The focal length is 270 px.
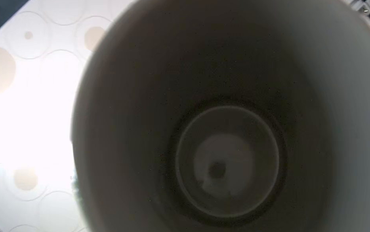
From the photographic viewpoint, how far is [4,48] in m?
0.77

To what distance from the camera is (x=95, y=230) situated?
6.0cm

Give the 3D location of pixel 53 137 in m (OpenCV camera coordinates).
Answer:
(-0.298, 0.051, 0.739)

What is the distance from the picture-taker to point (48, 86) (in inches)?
29.31

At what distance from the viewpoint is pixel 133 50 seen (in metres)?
0.07

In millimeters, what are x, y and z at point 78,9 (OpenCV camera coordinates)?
(-238, -233, 737)

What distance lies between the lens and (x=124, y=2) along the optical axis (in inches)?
28.22

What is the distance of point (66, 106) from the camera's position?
28.95 inches

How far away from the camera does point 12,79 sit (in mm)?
761

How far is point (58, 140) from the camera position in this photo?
73.7 centimetres

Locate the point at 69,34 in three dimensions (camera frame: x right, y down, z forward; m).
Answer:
(-0.257, -0.178, 0.739)

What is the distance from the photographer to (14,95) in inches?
29.88
